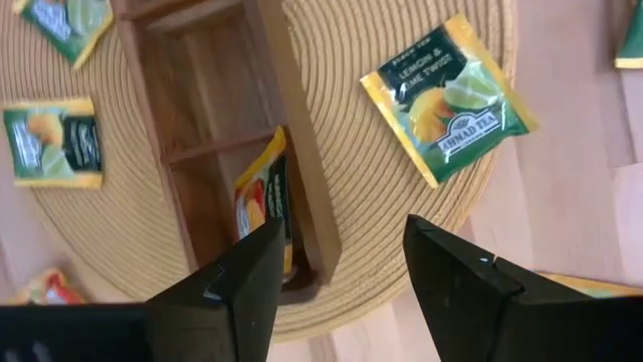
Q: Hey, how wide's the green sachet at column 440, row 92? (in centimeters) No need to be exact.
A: 6
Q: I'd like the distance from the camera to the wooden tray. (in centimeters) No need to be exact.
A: 20
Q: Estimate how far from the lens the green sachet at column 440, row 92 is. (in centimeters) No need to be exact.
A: 18
